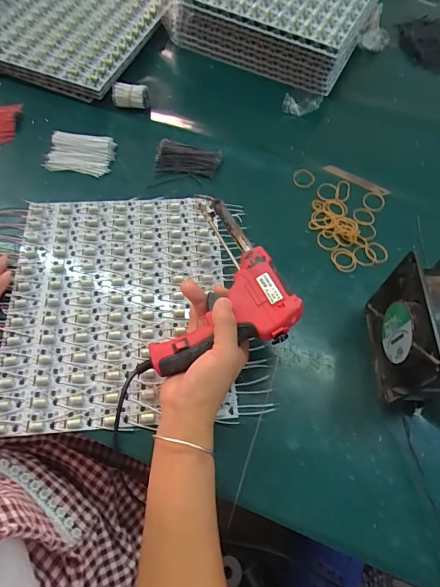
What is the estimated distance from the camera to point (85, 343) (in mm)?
405

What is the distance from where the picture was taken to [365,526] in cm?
34.0

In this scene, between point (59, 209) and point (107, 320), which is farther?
point (59, 209)

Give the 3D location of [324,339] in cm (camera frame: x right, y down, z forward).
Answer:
(11.9, 5.3, 42.9)

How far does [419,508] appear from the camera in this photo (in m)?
0.348

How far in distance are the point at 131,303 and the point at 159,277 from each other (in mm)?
47

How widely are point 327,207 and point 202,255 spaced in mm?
189

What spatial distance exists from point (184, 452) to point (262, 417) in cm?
9.6

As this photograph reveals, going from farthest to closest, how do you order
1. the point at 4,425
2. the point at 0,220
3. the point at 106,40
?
the point at 106,40 → the point at 0,220 → the point at 4,425

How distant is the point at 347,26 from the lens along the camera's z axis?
0.582 meters

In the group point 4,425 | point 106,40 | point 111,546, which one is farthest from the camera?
point 106,40

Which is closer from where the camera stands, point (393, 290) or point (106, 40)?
point (393, 290)

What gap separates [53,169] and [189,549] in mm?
492

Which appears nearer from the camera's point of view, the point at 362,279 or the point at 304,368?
the point at 304,368

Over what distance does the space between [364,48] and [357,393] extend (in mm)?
607

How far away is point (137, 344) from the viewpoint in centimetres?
40.7

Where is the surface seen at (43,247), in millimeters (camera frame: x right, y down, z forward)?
(-216, -57, 460)

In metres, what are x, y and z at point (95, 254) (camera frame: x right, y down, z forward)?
(-0.153, -0.048, 0.461)

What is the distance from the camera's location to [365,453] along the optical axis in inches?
14.58

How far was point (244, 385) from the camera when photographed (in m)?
0.393

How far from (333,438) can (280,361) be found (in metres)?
0.092

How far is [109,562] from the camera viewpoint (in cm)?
39.0

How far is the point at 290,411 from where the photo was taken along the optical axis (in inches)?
15.22
